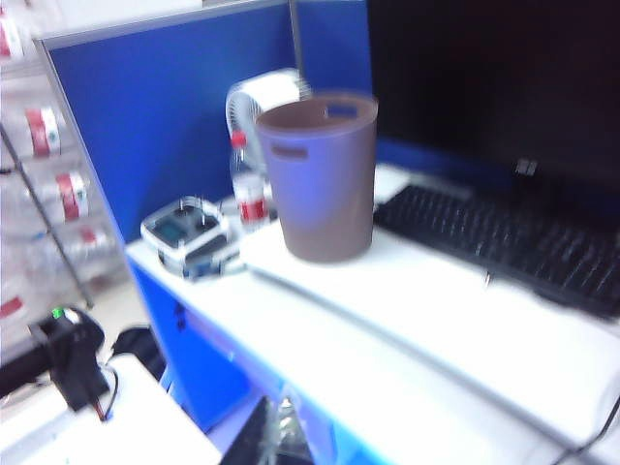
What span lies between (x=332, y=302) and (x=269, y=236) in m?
0.23

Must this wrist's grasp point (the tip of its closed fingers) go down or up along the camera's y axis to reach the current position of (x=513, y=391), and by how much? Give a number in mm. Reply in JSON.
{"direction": "down", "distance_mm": 156}

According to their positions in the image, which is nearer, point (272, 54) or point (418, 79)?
point (418, 79)

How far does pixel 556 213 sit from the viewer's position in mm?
782

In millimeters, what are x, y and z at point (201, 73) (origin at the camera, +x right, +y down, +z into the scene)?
(-259, -360, 1008)

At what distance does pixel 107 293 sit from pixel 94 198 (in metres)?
0.47

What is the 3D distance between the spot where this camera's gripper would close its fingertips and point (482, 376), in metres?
0.53

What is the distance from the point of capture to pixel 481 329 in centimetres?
61.8

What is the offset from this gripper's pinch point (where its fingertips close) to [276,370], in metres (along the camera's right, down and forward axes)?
(-0.049, 0.168, 0.554)

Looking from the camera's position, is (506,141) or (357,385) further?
(506,141)

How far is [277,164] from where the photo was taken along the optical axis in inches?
26.70

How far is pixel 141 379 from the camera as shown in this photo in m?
0.69

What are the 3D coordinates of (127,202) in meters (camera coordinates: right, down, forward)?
(-0.416, -0.062, 0.977)

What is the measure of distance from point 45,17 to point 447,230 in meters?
1.88

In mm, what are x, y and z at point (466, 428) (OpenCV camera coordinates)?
(184, 241, 541)

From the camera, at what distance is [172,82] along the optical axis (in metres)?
0.97

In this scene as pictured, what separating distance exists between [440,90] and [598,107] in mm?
242

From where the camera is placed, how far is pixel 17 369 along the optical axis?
0.55 meters

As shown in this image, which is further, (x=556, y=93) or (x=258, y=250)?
(x=258, y=250)

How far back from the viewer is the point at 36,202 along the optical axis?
187.4cm

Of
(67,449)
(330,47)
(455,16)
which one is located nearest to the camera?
(67,449)

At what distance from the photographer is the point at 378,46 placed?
802 mm

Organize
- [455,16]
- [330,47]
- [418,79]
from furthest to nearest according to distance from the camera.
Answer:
1. [330,47]
2. [418,79]
3. [455,16]

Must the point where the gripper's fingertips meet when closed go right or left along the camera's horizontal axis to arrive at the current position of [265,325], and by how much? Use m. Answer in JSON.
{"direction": "left", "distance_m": 0.073}

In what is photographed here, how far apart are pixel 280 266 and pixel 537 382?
17.11 inches

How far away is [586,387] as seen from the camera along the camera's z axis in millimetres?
524

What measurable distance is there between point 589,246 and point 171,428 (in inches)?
26.87
